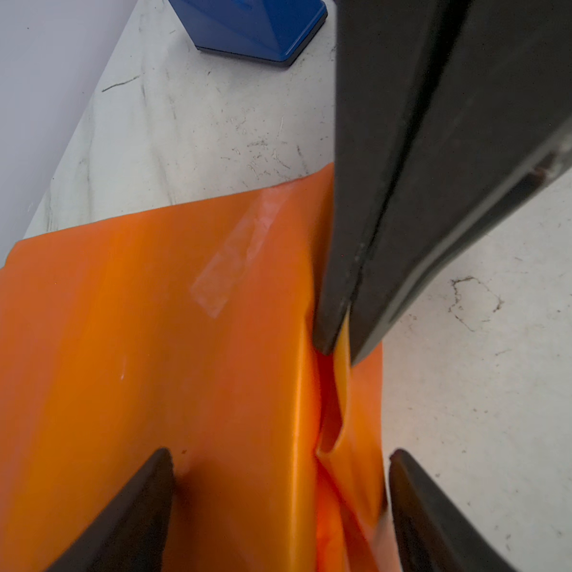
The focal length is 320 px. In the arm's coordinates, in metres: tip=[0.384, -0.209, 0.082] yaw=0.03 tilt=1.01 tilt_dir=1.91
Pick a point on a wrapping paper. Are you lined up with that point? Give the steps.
Wrapping paper: pixel (130, 374)
Spot straight below the gripper: (285, 469)
Offset right in the image ≈ -0.058 m
Offset up in the image ≈ 0.029 m
Image right, in the arm's axes = (cos(yaw), sin(yaw)) = (cos(0.03), sin(0.03)) = (1.000, 0.030)
Image up, in the arm's axes = (-sin(yaw), cos(yaw)) = (-0.030, 1.000)
Move = offset right × image right + offset up × image up = -0.058 × (1.000, 0.030) + 0.029 × (-0.030, 1.000) = (-0.059, 0.027) m
Target = tip + move = (0.384, -0.209) + (-0.059, 0.027) = (0.325, -0.182) m
Distance to move = √((-0.059)² + 0.027²) = 0.065 m
Lined up (within 0.02 m)? 0.065 ≥ 0.02, so no
